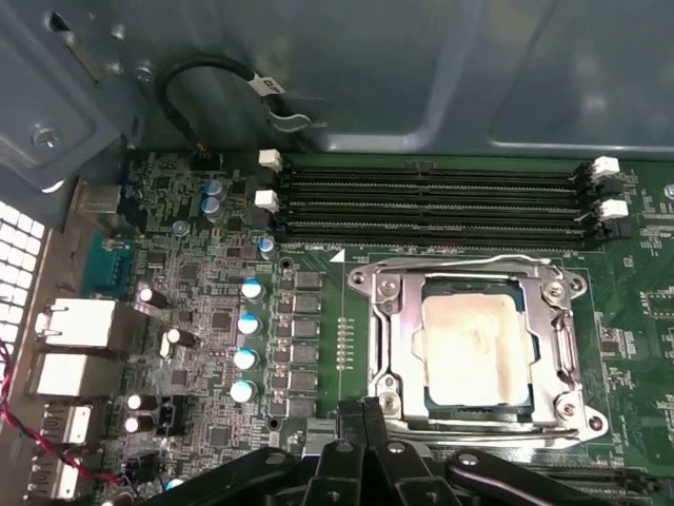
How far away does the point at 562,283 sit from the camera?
6.90 inches

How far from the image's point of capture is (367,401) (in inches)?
5.94

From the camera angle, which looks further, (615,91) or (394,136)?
(394,136)

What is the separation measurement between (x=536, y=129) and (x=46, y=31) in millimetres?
182

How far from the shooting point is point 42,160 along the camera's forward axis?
0.13 m

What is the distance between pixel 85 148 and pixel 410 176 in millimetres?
131

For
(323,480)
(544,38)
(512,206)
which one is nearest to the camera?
(323,480)

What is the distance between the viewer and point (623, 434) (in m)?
0.16

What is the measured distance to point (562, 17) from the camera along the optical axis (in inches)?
5.07

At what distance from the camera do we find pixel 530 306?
0.17 meters

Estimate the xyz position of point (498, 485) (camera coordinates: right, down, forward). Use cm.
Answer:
(3.9, 5.4, 9.8)

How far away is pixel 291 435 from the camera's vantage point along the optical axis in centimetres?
16.3

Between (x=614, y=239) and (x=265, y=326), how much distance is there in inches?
5.89

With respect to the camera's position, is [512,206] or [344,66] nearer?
[344,66]

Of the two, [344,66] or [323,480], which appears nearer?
[323,480]

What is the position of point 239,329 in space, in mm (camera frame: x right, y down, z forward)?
(-38, 29, 169)

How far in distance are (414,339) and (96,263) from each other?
137mm

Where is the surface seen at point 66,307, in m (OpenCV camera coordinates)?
(-0.097, 0.018, 0.150)

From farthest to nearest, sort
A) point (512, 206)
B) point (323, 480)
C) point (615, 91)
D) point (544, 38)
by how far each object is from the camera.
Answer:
point (512, 206), point (615, 91), point (544, 38), point (323, 480)

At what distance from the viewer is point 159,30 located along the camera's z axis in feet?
0.46

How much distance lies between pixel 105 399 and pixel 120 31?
0.14 metres

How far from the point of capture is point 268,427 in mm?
164

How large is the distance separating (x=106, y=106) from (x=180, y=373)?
0.343ft
